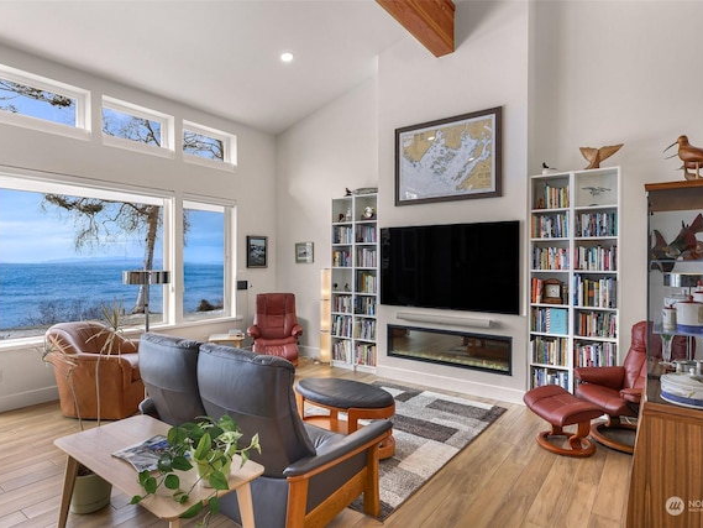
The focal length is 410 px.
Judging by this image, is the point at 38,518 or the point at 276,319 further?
the point at 276,319

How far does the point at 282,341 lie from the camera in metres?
5.75

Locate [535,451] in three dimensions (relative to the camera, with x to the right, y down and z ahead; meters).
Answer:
(1.41, 1.43, 3.12)

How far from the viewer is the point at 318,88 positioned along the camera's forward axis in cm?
574

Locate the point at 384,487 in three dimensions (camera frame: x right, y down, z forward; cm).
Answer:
(21, 142, 262)

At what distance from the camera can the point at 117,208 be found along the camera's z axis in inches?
204

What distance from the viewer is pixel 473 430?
3505 millimetres

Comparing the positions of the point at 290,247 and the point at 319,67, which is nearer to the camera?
the point at 319,67

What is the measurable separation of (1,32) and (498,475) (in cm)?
563

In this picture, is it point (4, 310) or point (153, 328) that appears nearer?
point (4, 310)

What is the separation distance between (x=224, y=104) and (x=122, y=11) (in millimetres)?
1849

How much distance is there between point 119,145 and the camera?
4.91 meters

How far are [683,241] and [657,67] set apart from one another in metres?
2.97

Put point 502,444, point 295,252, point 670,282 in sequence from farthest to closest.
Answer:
point 295,252 → point 502,444 → point 670,282

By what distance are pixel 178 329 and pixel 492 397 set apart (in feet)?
13.0

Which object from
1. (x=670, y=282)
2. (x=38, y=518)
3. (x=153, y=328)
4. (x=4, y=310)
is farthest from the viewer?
(x=153, y=328)

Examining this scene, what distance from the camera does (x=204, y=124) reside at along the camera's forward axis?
19.0 ft

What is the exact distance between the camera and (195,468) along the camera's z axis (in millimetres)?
1666

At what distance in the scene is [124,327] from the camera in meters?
5.12

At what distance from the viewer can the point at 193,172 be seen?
568 centimetres

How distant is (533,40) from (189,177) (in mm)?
4458

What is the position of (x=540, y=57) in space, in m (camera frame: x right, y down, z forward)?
(2.07, -2.26, 4.47)

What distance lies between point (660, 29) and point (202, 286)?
6.10 m
